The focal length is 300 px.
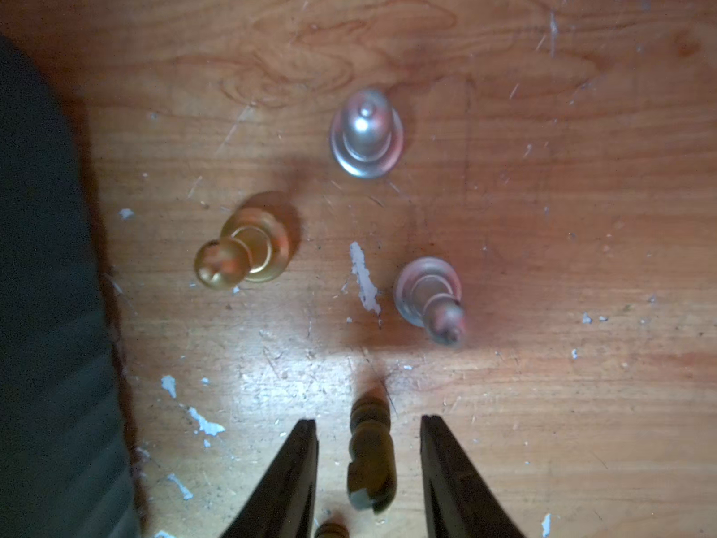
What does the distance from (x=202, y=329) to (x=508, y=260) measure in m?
0.124

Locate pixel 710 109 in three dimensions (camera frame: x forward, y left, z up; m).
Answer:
(0.103, -0.128, 0.054)

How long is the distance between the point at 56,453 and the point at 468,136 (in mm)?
161

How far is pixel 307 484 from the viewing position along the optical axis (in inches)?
3.33

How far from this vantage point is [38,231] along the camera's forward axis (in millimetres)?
89

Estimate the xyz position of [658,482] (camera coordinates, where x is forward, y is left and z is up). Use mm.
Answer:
(137, -139, -92)

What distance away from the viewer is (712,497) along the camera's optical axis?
0.453 feet

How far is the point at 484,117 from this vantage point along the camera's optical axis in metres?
0.105

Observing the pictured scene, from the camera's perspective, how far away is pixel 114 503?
0.119 meters

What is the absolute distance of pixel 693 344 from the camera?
0.400 feet

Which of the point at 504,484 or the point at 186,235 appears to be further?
the point at 504,484

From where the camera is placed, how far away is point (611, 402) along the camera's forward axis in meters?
0.128

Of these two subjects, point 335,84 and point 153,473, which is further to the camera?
point 153,473

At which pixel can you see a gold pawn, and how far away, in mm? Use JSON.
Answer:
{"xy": [241, 254], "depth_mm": 83}

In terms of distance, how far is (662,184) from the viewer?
10.9 centimetres

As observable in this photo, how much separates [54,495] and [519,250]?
167 millimetres

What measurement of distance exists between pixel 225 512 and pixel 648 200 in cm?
21.6
